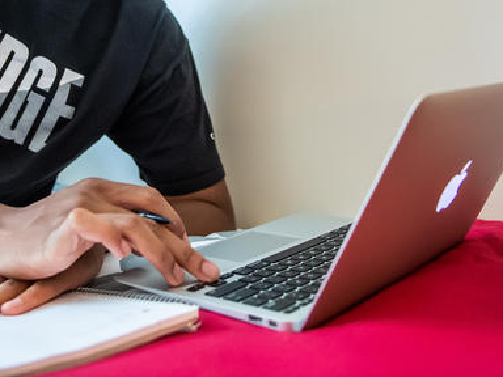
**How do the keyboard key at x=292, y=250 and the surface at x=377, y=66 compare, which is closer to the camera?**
It's the keyboard key at x=292, y=250.

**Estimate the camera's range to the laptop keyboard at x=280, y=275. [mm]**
Close to 790 millimeters.

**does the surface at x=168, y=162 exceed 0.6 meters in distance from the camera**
Yes

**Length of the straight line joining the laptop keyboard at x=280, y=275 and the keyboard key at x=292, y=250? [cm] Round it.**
10 centimeters

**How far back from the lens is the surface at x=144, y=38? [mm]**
About 1208 millimeters from the camera.

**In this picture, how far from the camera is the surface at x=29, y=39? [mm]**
Depth: 1127 millimeters.

